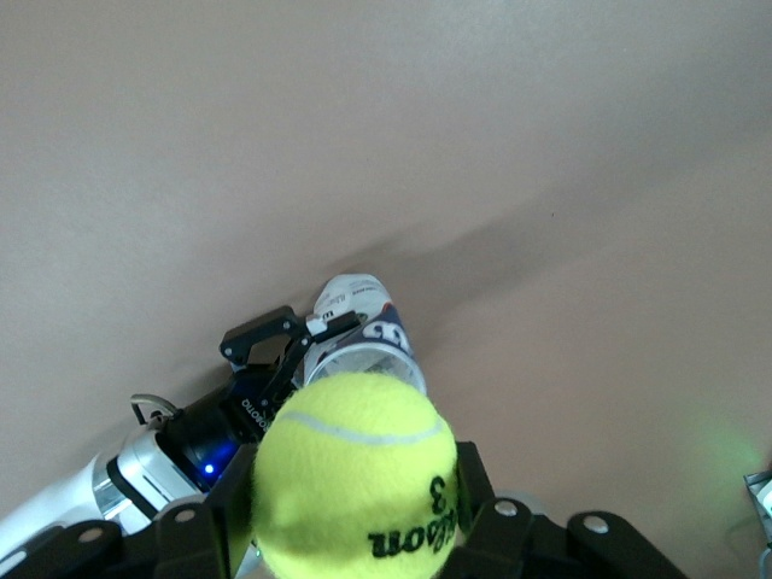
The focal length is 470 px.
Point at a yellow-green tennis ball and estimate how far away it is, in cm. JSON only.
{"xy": [357, 487], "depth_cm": 12.2}
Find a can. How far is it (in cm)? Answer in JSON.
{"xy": [376, 346], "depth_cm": 30.9}
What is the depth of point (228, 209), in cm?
45.8
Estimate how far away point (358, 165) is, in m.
0.445
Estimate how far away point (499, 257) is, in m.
0.477
